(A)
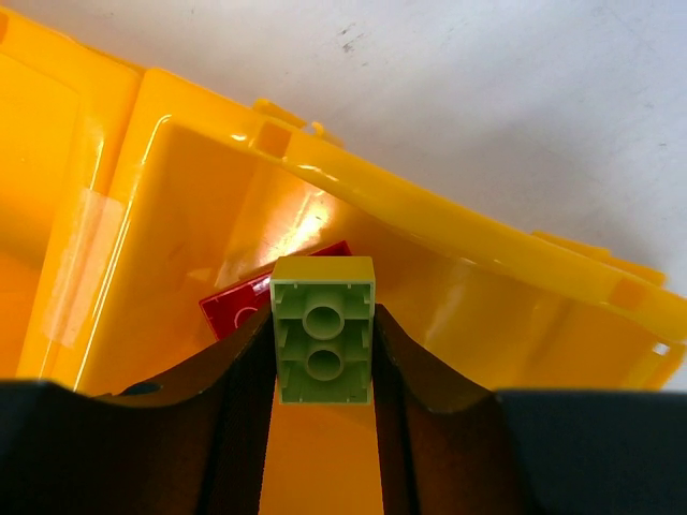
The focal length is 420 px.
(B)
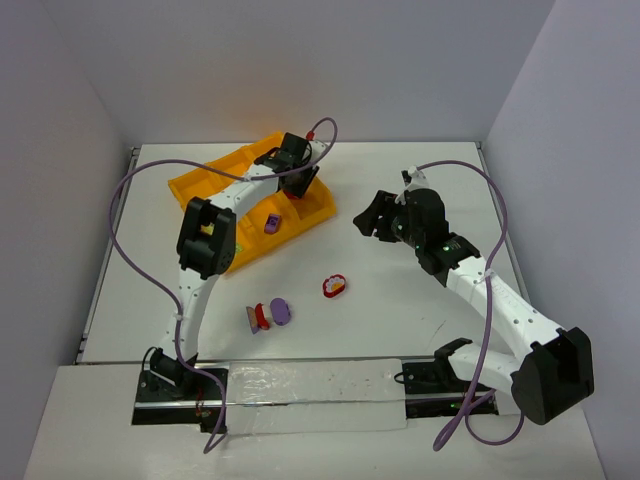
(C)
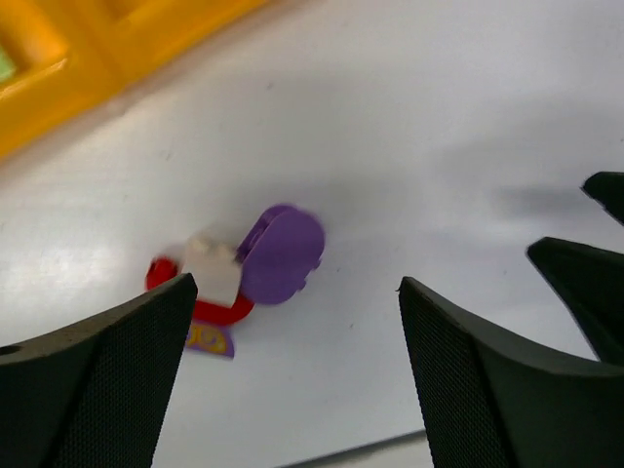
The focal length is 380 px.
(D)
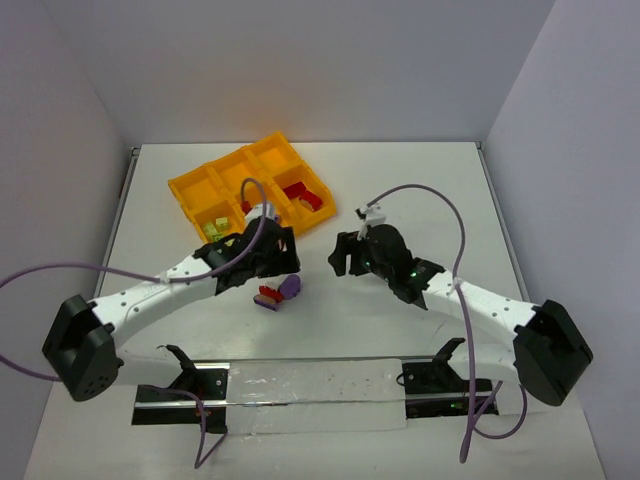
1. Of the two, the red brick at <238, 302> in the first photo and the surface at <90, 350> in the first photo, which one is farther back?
red brick at <238, 302> in the first photo
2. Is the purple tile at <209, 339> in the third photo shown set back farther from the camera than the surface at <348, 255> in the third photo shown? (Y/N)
N
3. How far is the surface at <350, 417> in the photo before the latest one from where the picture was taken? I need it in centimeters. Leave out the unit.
30.6
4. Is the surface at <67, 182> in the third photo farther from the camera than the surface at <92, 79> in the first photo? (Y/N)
Y
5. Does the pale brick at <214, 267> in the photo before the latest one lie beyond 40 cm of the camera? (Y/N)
N
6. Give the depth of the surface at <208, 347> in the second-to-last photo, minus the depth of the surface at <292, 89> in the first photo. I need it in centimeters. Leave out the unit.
6.0
